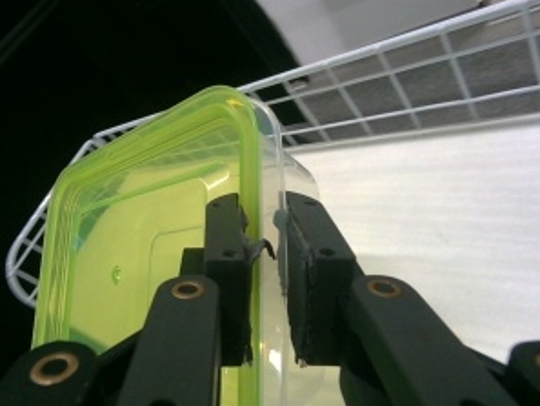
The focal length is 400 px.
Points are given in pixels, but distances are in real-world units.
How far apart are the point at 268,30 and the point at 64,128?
1.03 m

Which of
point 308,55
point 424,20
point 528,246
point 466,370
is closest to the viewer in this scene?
point 466,370

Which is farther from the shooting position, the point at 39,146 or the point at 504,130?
the point at 39,146

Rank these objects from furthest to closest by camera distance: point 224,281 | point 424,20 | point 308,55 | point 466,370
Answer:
point 308,55 → point 424,20 → point 224,281 → point 466,370

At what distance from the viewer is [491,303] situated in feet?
0.45

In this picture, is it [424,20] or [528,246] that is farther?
[424,20]

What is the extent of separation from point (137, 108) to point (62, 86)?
27.4 centimetres

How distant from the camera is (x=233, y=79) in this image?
147.0 cm

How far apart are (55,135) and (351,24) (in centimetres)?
125.4

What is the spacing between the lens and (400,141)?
203 mm

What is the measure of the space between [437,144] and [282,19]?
174.0 cm

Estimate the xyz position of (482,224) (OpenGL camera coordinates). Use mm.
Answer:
(78, -8, -154)

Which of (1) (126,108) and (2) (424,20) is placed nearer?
(1) (126,108)

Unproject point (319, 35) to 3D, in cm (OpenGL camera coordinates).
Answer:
(21.1, 73.9, -177.4)

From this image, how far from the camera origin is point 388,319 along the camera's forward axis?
0.216ft

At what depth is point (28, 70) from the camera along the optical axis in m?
1.08

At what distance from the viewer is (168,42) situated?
1.39 m

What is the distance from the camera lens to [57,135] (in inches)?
46.01

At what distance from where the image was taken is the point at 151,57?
4.611 ft

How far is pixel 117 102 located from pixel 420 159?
133.3cm

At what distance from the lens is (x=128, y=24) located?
52.18 inches

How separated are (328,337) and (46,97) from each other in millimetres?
1306

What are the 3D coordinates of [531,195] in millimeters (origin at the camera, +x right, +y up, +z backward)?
(93, 3, -151)
